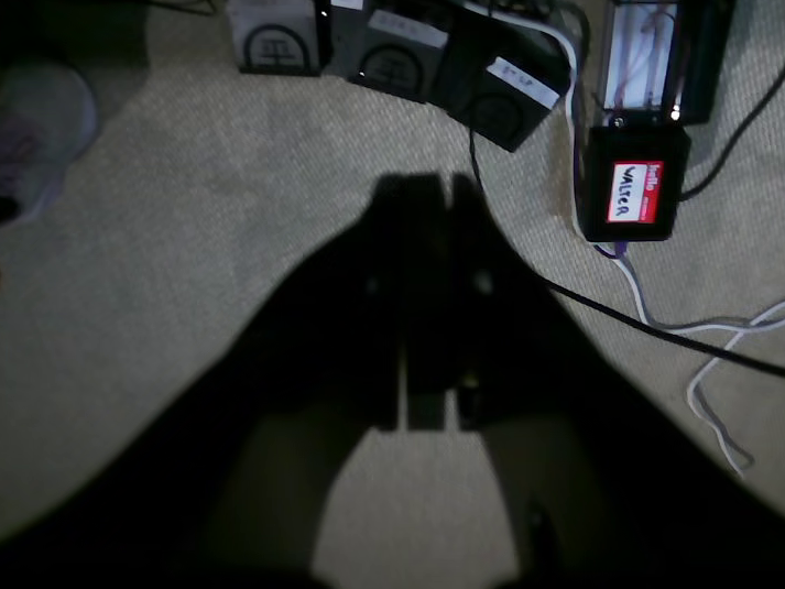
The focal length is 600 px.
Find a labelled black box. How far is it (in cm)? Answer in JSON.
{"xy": [633, 186], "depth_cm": 67.9}
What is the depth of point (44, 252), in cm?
87.2
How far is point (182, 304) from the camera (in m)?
0.914
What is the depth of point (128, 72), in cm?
73.5
